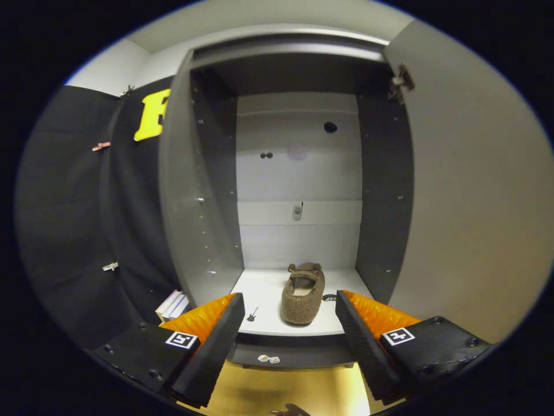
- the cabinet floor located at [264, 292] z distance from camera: 411 mm
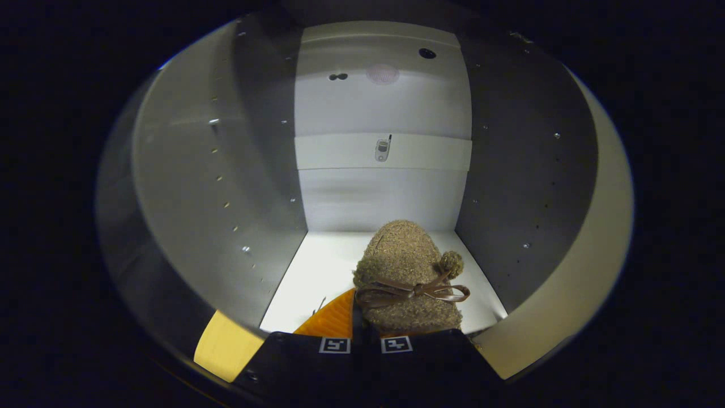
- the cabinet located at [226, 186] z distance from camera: 151 mm
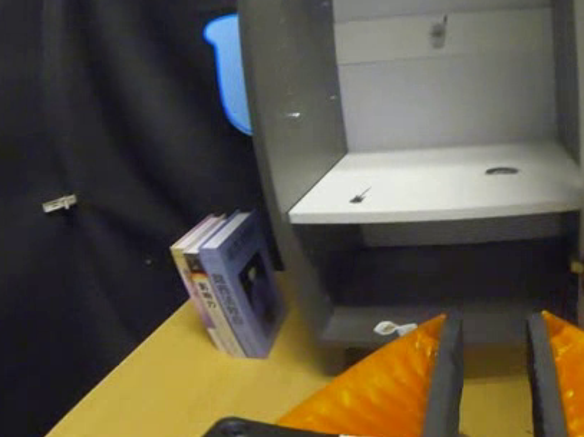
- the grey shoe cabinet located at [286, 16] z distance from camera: 515 mm
